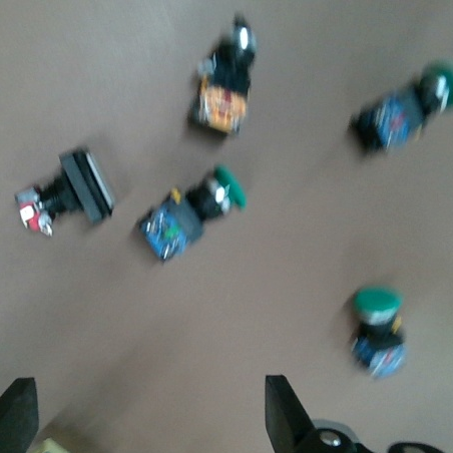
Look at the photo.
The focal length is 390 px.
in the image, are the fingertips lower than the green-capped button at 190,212 yes
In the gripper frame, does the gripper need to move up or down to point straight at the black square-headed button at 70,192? up
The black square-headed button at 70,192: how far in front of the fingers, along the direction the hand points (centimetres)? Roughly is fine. 11 cm
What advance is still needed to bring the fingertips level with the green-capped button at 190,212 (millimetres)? 124 mm
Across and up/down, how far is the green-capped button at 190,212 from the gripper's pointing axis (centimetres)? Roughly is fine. 2 cm right, 7 cm up
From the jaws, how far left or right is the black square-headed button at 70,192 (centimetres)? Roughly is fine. 6 cm left
